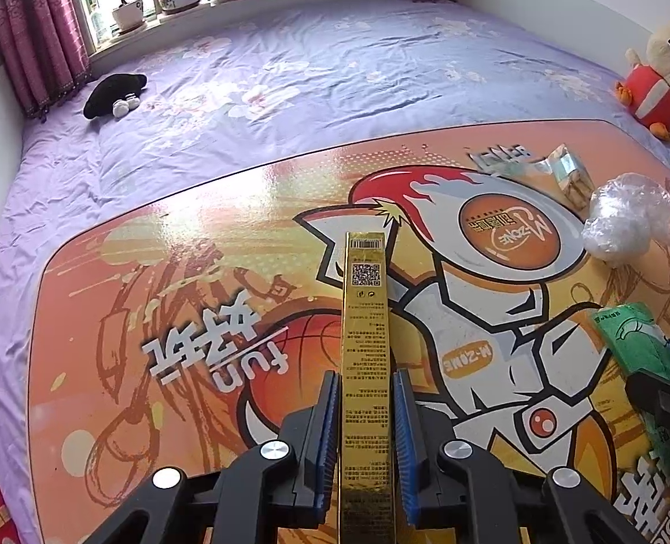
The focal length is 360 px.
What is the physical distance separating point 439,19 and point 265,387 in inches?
67.13

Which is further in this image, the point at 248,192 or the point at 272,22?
the point at 272,22

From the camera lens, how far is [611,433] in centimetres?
10.5

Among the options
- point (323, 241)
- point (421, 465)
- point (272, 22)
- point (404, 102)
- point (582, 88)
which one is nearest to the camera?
point (421, 465)

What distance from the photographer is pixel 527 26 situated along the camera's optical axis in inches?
47.26

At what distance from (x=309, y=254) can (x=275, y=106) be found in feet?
2.430

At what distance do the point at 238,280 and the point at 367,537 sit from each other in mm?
122

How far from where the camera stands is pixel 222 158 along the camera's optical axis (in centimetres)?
66.7

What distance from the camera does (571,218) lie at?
18.8 centimetres

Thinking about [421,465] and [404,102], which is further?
[404,102]

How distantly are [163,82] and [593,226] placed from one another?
3.958ft

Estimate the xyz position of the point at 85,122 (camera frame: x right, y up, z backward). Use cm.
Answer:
(-79.8, 48.1, -84.6)

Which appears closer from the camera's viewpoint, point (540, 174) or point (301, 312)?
point (301, 312)

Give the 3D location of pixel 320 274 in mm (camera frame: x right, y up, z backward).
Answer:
(-7, -1, -164)

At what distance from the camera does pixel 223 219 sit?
0.191m

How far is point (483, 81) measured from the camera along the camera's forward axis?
0.874 m

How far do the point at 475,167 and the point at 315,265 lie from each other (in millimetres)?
133

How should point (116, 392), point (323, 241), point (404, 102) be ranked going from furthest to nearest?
point (404, 102), point (323, 241), point (116, 392)

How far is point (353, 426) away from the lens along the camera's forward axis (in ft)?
0.342

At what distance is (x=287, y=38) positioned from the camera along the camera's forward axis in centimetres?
108.7

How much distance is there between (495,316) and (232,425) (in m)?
0.120

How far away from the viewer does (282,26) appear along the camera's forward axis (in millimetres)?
1165

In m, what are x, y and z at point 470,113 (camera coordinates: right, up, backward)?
(0.312, 0.383, -0.743)
